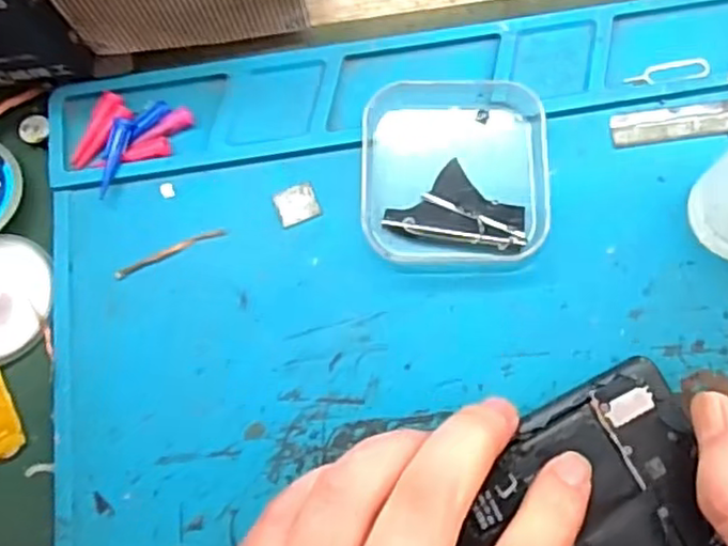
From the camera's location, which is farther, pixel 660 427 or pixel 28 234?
pixel 28 234

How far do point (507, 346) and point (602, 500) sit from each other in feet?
0.178

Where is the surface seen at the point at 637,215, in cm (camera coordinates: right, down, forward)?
(9.7, -2.1, 24.3)

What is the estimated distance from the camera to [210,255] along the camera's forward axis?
0.252 m

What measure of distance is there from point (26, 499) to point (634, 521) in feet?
0.629

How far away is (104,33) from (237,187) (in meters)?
0.071

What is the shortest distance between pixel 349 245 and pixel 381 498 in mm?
89

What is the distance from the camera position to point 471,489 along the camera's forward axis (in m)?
0.195

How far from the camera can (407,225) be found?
0.245 metres

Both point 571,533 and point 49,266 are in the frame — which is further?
point 49,266

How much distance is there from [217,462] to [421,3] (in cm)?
18.3

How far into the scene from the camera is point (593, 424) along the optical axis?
225 millimetres

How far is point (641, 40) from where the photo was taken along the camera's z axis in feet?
0.835

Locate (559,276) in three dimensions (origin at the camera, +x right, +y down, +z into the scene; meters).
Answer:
(0.068, 0.001, 0.241)

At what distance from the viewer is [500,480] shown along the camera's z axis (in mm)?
223

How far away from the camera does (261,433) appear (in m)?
0.240

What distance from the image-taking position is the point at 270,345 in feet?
0.807

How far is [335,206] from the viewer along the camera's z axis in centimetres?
25.2

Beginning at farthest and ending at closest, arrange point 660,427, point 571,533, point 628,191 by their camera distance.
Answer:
point 628,191 → point 660,427 → point 571,533

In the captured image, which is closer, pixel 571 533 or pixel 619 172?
pixel 571 533

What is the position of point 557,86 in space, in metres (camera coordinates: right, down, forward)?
(0.072, -0.069, 0.252)

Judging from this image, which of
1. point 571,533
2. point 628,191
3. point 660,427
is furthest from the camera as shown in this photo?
point 628,191

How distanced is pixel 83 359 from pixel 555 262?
16.3 cm
